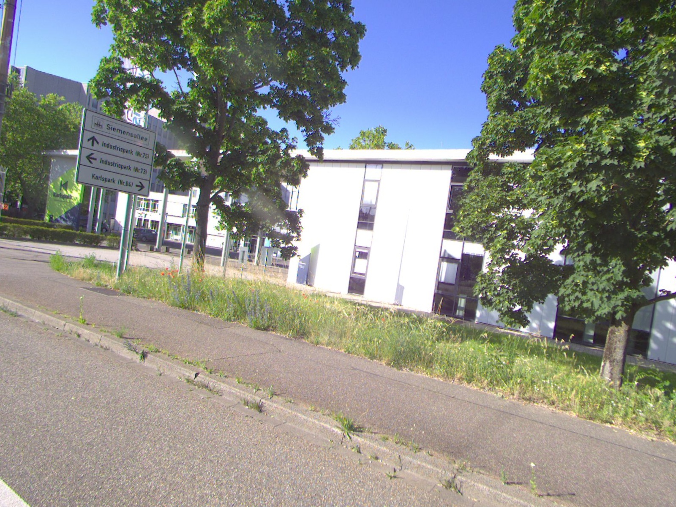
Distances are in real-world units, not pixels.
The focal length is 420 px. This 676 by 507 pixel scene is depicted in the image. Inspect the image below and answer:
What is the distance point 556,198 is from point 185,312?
7.17 m

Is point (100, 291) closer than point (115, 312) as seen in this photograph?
No

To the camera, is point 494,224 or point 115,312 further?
point 494,224

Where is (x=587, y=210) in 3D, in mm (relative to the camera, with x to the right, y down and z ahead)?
(3472, -576, 5647)

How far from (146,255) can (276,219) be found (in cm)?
2065

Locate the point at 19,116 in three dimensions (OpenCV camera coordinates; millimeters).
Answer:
(-36471, -15062, 50382)

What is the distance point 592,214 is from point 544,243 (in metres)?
2.81

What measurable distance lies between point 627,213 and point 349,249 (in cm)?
1884

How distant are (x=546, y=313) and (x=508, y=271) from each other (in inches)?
402

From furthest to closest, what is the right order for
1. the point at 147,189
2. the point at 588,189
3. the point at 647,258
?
1. the point at 147,189
2. the point at 647,258
3. the point at 588,189

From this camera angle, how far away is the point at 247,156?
13.6 meters

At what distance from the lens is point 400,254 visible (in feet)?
75.9

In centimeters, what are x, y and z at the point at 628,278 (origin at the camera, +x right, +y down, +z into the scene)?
(513, 42, 709)

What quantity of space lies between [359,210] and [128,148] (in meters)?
15.0

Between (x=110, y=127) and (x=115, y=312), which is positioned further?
(x=110, y=127)

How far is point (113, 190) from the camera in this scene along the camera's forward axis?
11.4m

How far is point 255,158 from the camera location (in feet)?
44.2

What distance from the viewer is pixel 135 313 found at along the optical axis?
7.89m

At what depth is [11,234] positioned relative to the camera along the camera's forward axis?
90.4 feet

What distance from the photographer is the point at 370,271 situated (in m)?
24.2

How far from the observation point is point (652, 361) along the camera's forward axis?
1625 centimetres

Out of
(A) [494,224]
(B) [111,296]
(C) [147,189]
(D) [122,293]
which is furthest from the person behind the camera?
(C) [147,189]

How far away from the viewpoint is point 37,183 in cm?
4954
